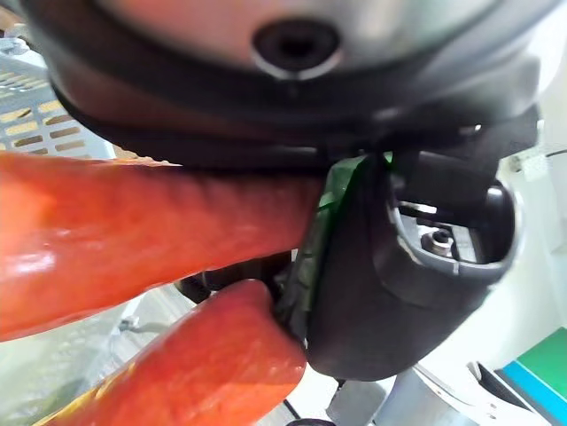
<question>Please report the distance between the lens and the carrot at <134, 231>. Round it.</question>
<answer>approximately 2 inches</answer>
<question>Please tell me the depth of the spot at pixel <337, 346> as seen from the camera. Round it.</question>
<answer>approximately 3 inches</answer>
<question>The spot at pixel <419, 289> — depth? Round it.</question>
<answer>approximately 2 inches</answer>
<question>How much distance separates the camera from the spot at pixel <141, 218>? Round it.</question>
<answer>approximately 2 inches</answer>
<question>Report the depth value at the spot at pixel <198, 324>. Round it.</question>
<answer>approximately 3 inches</answer>
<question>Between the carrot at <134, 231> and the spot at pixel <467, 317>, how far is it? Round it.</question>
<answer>approximately 3 inches</answer>
